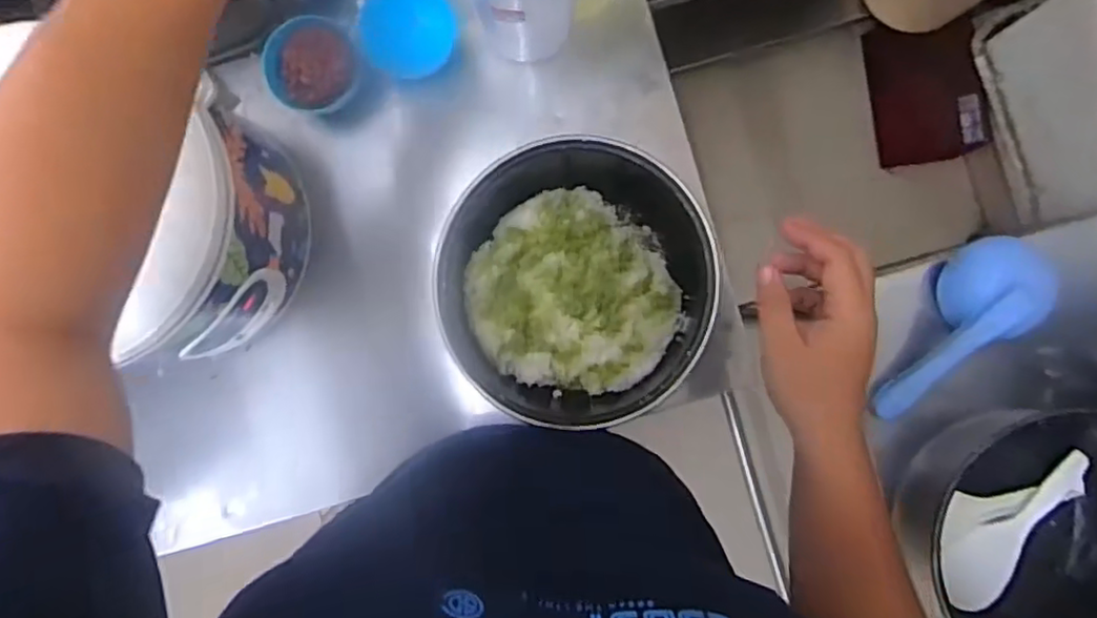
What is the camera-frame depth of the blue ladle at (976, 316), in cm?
66.6
